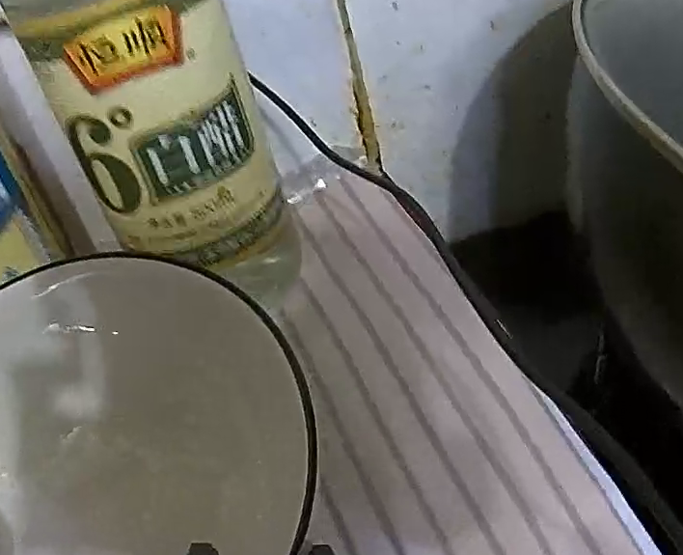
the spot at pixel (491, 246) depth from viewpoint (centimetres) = 36.7
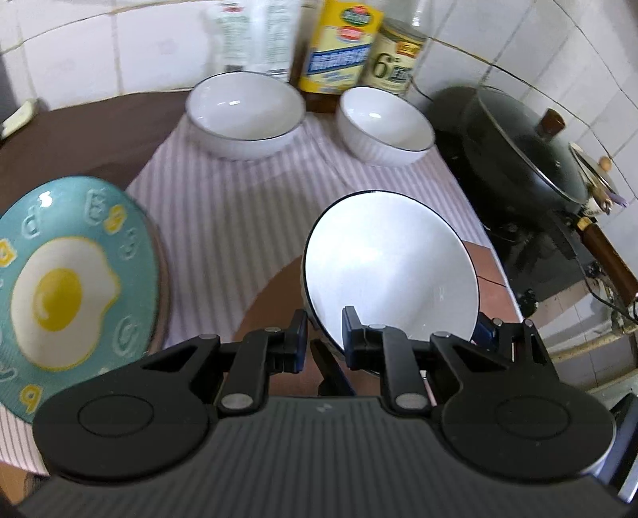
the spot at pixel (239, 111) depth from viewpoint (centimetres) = 29.8
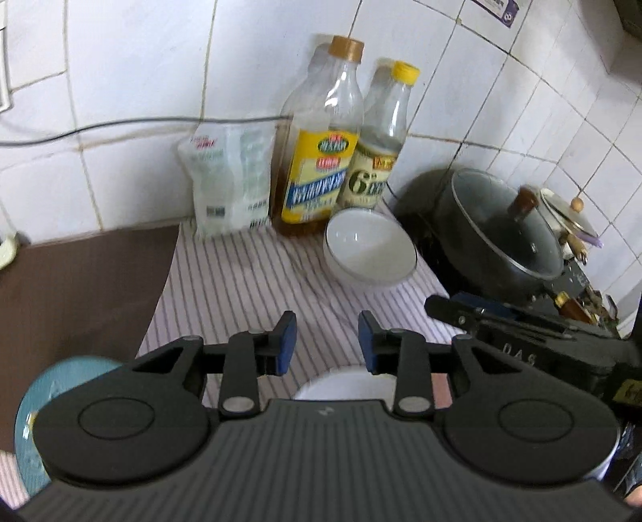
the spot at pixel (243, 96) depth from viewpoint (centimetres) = 29.6
